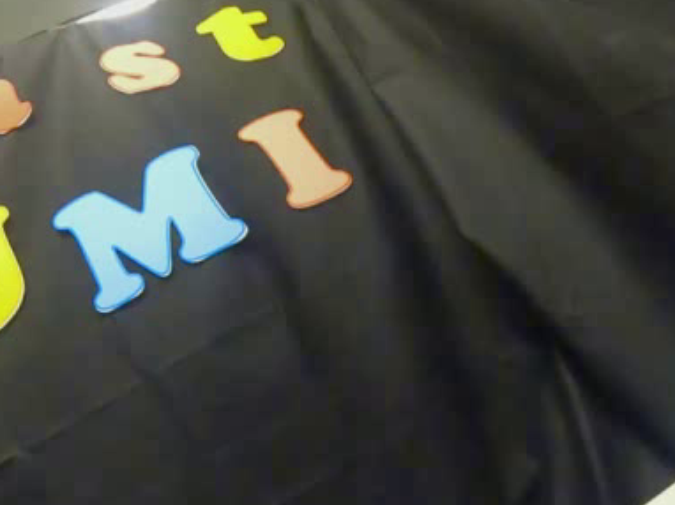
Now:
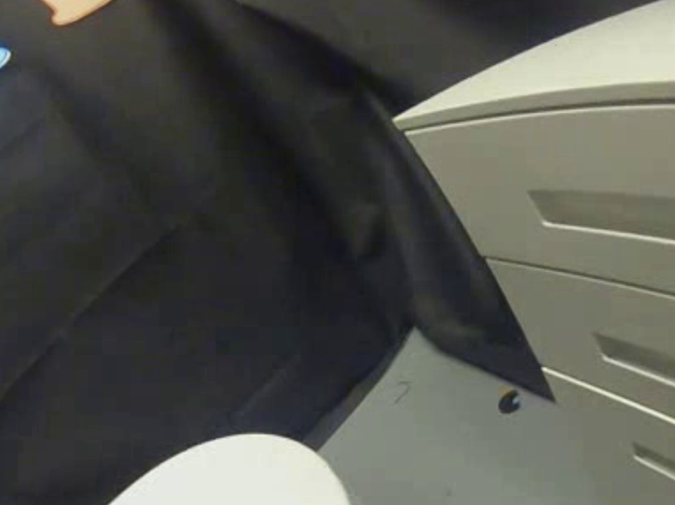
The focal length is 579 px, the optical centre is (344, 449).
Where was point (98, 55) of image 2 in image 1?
[326, 263]
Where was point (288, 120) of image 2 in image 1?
[483, 368]
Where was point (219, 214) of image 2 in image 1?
[406, 446]
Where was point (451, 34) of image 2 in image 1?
[650, 314]
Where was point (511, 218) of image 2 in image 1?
out of view
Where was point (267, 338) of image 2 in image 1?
out of view
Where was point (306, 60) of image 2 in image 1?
[512, 315]
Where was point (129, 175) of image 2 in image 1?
[336, 393]
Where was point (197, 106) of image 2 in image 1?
[405, 337]
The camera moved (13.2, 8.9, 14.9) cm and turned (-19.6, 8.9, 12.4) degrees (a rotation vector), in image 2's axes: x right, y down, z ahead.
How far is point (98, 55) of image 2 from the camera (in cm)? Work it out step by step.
Match in image 1: (326, 263)
Lens distortion: too large to triangulate
Depth ≈ 78.7 cm
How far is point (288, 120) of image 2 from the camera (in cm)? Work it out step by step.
Match in image 1: (483, 368)
Lens distortion: too large to triangulate
Depth ≈ 94.4 cm
